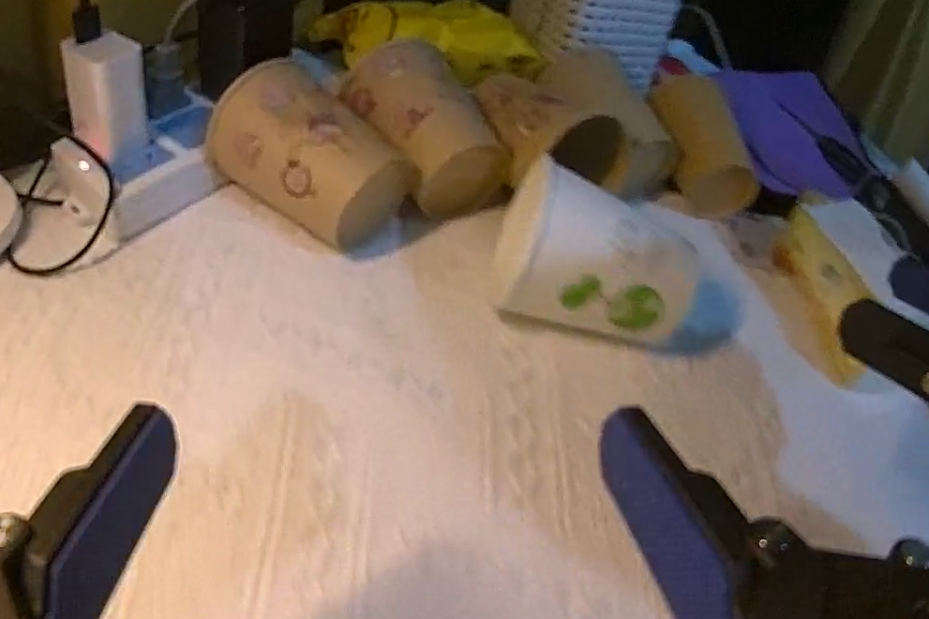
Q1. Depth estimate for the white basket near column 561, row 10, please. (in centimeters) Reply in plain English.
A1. The white basket near column 561, row 10 is at a depth of 34.6 cm.

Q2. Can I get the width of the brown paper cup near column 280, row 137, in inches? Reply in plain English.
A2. In reality, the brown paper cup near column 280, row 137 is 2.3 in wide.

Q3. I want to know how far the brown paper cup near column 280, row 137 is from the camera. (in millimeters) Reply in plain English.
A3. The brown paper cup near column 280, row 137 has a depth from the camera of 251 mm.

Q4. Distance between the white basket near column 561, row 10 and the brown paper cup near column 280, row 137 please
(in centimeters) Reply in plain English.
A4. The real-world distance between the white basket near column 561, row 10 and the brown paper cup near column 280, row 137 is approximately 22.0 cm.

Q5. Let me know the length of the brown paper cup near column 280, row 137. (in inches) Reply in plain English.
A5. The physical length of the brown paper cup near column 280, row 137 comes to roughly 3.9 in.

